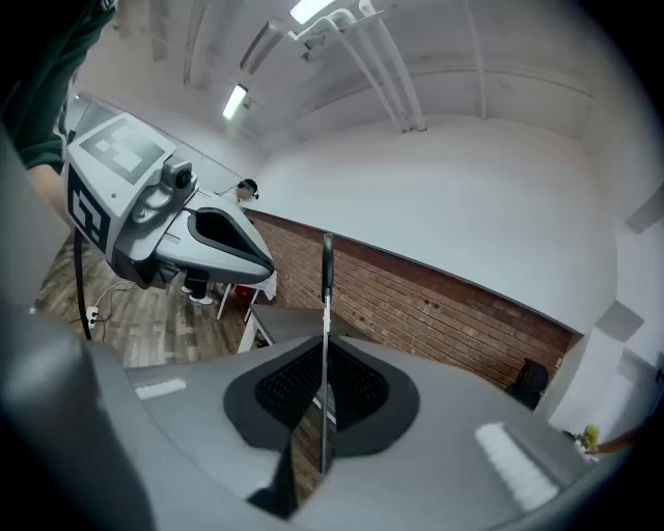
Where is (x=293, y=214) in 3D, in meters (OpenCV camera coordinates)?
(-0.483, -0.630, 2.092)

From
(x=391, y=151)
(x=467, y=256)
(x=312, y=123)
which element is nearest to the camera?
(x=467, y=256)

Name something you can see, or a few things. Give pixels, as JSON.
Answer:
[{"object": "scissors", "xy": [325, 301]}]

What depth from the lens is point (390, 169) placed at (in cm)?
135.1

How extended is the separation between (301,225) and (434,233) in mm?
1609

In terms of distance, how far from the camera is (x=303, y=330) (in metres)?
0.836

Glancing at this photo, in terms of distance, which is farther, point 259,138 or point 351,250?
point 259,138

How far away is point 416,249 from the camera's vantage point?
103.6 cm

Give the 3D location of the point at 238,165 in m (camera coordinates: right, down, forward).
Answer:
(-2.338, -2.458, 3.414)

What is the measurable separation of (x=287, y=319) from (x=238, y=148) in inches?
177.44

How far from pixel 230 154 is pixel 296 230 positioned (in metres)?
3.221

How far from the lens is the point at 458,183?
94.6 cm

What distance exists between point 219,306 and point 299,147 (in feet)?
10.288

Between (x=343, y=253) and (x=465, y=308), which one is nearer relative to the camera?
(x=465, y=308)

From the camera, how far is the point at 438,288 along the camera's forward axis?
984 mm

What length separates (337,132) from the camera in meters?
2.132

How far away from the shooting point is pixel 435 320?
36.89 inches

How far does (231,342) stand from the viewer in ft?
4.347
